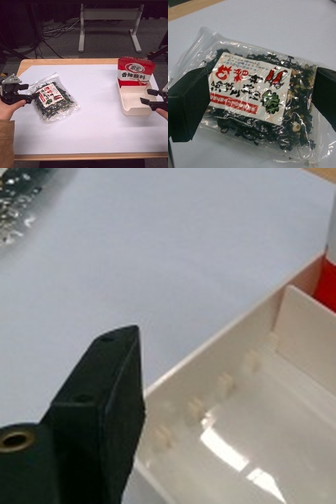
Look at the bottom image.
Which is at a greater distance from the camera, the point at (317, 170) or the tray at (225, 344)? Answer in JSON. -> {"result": "point at (317, 170)"}
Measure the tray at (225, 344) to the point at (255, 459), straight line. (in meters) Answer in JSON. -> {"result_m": 0.067}
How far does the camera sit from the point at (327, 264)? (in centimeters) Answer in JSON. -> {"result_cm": 25.7}
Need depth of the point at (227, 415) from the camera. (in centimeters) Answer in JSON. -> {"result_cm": 25.7}
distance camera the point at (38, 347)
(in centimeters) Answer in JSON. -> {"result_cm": 30.1}
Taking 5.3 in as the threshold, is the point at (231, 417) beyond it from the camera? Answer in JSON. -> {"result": true}
